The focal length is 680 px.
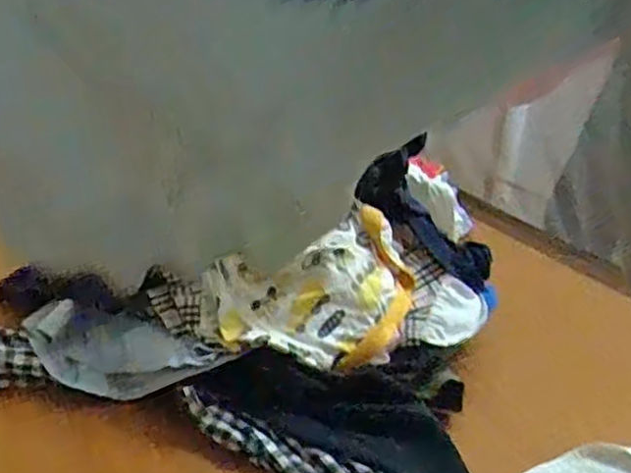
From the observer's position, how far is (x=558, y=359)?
123.1cm

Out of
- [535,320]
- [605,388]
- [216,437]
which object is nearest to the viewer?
[216,437]

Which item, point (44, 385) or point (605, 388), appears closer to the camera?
point (44, 385)

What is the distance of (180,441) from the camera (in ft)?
2.180

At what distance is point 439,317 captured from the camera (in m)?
0.800

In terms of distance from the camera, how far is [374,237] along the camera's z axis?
2.537 feet

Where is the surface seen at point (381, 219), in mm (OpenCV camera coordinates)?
(75, -19, 782)

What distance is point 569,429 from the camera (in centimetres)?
126.8

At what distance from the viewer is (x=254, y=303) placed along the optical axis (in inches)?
27.81

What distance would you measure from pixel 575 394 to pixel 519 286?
231 millimetres

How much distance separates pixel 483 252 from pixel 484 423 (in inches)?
23.60

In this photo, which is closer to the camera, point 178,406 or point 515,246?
point 178,406

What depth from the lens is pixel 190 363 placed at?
685 millimetres

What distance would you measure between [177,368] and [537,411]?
2.856 ft

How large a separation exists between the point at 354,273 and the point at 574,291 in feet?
2.066

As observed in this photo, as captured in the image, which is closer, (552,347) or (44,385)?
(44,385)

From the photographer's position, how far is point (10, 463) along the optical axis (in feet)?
2.046

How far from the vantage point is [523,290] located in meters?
1.344

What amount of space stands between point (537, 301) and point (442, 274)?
1.799 ft

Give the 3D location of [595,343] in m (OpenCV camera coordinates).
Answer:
(0.472, 0.183, 1.172)

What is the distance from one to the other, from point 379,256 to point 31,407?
16.26 inches

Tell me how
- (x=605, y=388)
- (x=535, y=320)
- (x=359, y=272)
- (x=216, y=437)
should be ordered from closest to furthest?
(x=216, y=437), (x=359, y=272), (x=605, y=388), (x=535, y=320)

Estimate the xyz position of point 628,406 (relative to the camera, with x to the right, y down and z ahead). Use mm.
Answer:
(522, 286, 1158)
